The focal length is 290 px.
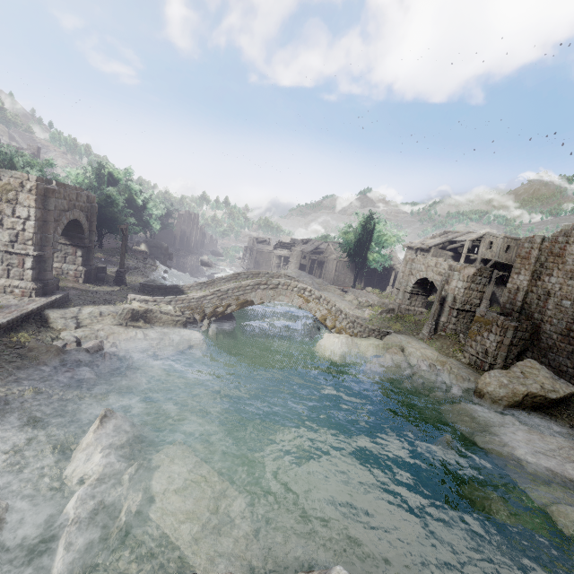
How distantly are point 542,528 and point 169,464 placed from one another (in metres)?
11.8

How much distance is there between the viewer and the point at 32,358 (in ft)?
35.6

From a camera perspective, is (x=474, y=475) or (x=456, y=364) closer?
(x=474, y=475)

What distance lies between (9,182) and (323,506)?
62.9 ft

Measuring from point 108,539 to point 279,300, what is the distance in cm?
1548

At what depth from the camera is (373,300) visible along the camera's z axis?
3581cm

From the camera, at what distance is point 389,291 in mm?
44438

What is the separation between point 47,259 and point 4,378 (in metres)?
8.31

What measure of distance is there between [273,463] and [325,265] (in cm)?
4984

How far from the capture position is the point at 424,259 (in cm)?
2789

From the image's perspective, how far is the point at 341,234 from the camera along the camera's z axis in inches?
1970

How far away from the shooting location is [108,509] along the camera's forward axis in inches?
266

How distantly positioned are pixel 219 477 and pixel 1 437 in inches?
232

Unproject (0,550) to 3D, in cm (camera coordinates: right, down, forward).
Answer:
(-553, 508, 554)

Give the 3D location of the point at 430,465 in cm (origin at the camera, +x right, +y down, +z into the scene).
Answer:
(560, 700, 1123)

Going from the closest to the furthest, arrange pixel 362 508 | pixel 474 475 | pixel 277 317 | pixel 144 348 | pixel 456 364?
pixel 362 508 → pixel 474 475 → pixel 144 348 → pixel 456 364 → pixel 277 317

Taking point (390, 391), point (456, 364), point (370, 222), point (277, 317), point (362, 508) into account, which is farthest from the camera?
point (370, 222)

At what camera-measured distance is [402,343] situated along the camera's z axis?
22.6 m

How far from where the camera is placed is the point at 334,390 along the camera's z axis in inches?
638

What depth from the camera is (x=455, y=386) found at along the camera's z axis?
54.8ft

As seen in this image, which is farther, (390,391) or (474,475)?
(390,391)

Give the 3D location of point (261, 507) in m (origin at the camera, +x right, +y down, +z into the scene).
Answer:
(-0.75, 6.50, 8.48)
